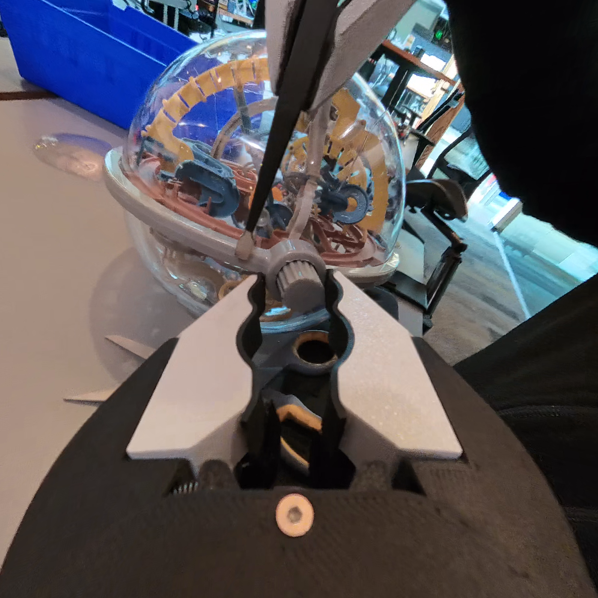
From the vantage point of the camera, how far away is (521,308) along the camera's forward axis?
2.56m

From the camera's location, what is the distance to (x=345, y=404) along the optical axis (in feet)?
0.23

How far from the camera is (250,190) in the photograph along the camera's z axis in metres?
0.15

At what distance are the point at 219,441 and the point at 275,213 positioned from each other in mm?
119

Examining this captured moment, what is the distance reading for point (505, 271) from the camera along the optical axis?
119.90 inches

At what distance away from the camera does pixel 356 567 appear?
43mm

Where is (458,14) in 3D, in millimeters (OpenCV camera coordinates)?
(109, -195, 213)

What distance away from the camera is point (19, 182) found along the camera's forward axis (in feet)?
0.94

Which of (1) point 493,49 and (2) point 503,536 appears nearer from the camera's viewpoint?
(2) point 503,536

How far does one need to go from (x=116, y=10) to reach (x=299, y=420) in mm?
702

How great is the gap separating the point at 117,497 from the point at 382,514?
4.7cm

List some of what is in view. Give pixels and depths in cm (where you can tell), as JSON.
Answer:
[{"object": "ribbed grey knob", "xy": [299, 280], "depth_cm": 13.1}, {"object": "clear maze ball", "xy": [209, 132]}, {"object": "table", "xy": [14, 257], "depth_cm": 23.2}]

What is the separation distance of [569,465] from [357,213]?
15.6 centimetres

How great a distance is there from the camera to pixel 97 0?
0.48 meters

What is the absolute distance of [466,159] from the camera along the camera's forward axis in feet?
7.42

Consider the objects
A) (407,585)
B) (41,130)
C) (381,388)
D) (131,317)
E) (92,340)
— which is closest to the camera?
(407,585)

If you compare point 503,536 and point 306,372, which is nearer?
point 503,536

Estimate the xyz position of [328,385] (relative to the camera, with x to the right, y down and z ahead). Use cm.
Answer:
(2.3, 6.9, 23.9)
